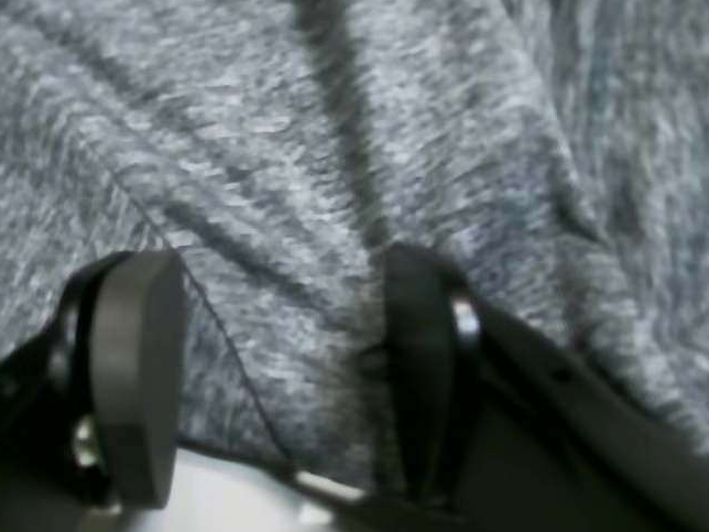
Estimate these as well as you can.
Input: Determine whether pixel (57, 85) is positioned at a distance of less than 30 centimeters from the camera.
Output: yes
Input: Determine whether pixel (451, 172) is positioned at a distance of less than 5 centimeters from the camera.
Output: no
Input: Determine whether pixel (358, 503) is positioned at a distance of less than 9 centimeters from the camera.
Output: no
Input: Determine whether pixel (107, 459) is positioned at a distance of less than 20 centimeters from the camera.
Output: yes
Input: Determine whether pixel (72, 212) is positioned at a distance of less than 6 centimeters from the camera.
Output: no
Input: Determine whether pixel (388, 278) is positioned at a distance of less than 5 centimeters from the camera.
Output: no
